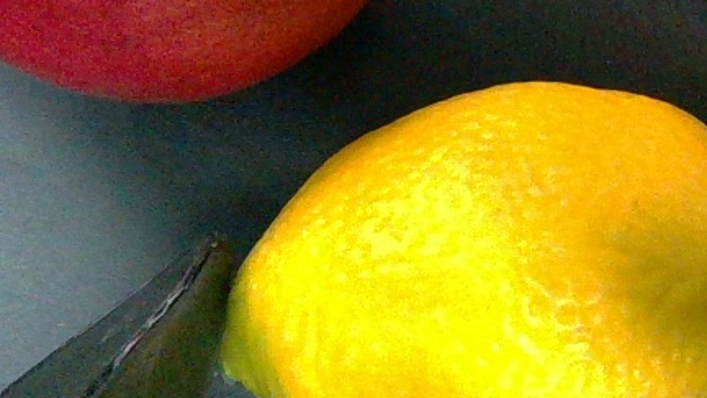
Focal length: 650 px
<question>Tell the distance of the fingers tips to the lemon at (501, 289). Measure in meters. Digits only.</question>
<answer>0.022</answer>
